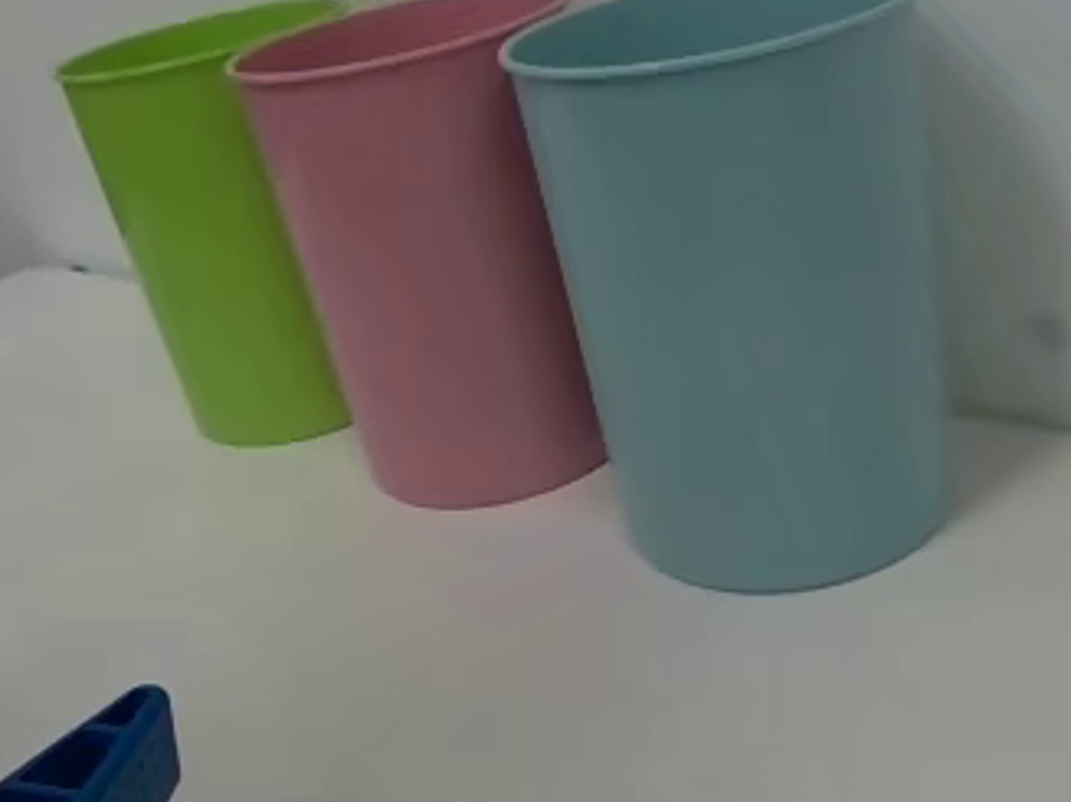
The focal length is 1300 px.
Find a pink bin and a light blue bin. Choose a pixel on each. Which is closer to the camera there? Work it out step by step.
Pink bin: pixel (430, 243), depth ≈ 56.9 cm
Light blue bin: pixel (738, 276), depth ≈ 46.3 cm
Comparison: 46.3 < 56.9
Answer: light blue bin
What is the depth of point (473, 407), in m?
0.605
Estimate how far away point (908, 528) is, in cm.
52.6
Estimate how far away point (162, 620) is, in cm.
59.0
